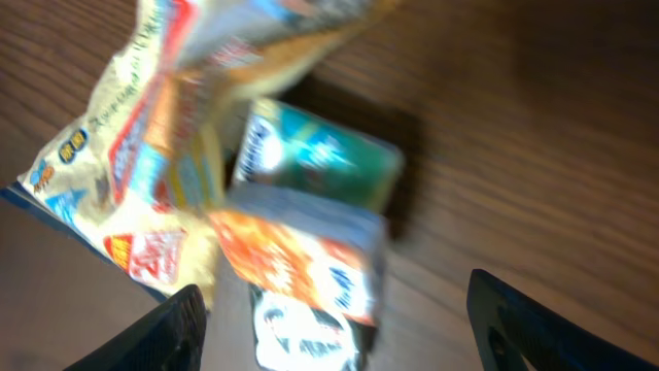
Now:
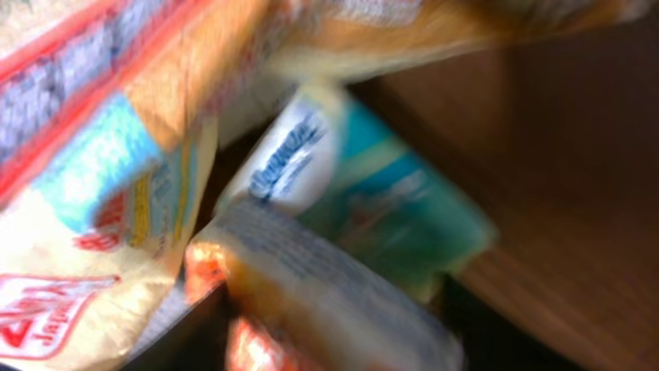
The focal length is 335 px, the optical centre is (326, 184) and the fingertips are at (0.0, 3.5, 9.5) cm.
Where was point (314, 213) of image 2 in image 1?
[281, 177]
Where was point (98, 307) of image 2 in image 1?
[186, 253]
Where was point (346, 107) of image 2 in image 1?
[277, 111]
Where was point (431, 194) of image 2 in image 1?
[348, 144]
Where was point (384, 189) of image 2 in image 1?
[316, 151]
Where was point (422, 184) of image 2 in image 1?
[339, 140]
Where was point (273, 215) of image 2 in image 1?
[255, 184]
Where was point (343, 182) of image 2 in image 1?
[290, 154]
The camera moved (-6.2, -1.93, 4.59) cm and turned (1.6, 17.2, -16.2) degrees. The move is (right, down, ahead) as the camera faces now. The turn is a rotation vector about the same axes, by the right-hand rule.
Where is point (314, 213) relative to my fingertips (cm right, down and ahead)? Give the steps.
Same point in image 1: (281, 177)
Lens distortion: small
Without the rotation = (281, 177) rotated by (-1.6, -17.2, 16.2) degrees = (175, 158)
Disparity in x = 175 - 314 = -139 px
Pixels from centre = 175 - 326 = -151 px
Depth = (focal length * move right - pixels from centre * move ahead) / disparity = (335 * (-6.2) - (-151) * 4.59) / (-139) = (-2077 - (-693.09)) / (-139) = -1383.91 / (-139) = 10.0 cm
Right of the camera = (x - centre x) * depth / focal length = (314 - 326) * 10.0 / 335 = -0.4 cm
Down from the camera = (y - centre y) * depth / focal length = (213 - 184) * 10.0 / 335 = 0.9 cm
From the fingertips = (right, down, depth) - fingertips = (-0.4, 0.9, 10.0) - (0.0, 3.5, 9.5) = (-0.4, -2.6, 0.5) cm
Between the fingers? no
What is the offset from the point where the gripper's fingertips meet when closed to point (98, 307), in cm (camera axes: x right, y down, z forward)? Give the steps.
Same point in image 1: (186, 253)
Lens distortion: small
Without the rotation = (186, 253) rotated by (-1.6, -17.2, 16.2) degrees = (26, 211)
Disparity in y = 211 - 307 = -96 px
Pixels from centre = 211 - 184 = 27 px
Depth = (focal length * move down - pixels from centre * move ahead) / disparity = (335 * (-1.93) - 27 * 4.59) / (-96) = (-646.55 - 123.93) / (-96) = -770.48 / (-96) = 8.0 cm
Right of the camera = (x - centre x) * depth / focal length = (98 - 326) * 8.0 / 335 = -5.4 cm
Down from the camera = (y - centre y) * depth / focal length = (307 - 184) * 8.0 / 335 = 2.9 cm
From the fingertips = (right, down, depth) - fingertips = (-5.4, 2.9, 8.0) - (0.0, 3.5, 9.5) = (-5.4, -0.6, -1.5) cm
Between the fingers? no
